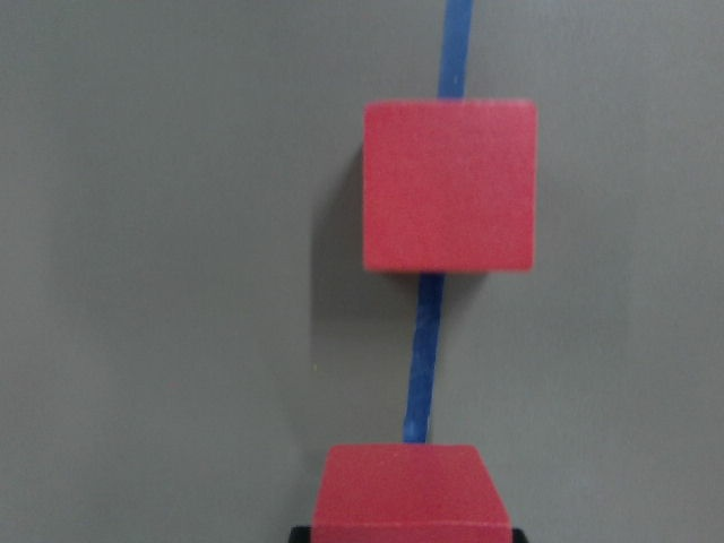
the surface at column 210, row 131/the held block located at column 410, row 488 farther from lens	The surface at column 210, row 131.
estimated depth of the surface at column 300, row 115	20.0 centimetres.
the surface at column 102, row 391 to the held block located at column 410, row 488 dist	13.8 centimetres.
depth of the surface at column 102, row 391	21.1 centimetres.
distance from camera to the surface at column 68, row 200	20.6 centimetres.
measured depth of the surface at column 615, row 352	20.0 centimetres.
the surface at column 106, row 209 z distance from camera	20.6 centimetres.
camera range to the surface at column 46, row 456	21.4 centimetres.
